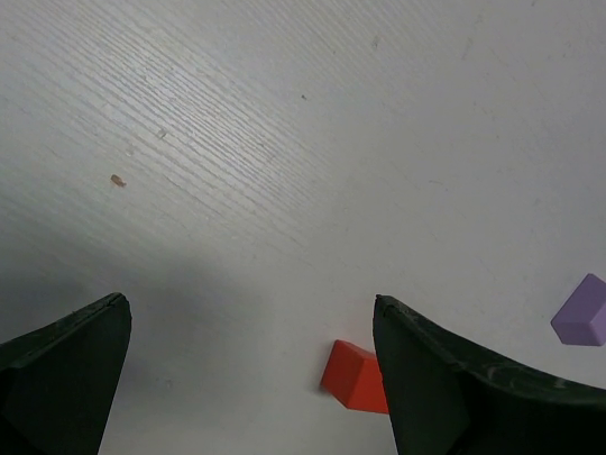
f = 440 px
In a left-right flipped copy of this picture, which side would the lilac block at (x=594, y=311) be on relative to the bright red-orange block at (x=352, y=374), left or right?
a) left
b) right
a) left
Seen through the back of a slide of this image, which side holds the lilac block at (x=594, y=311), left or right?
a) right
b) left
b) left
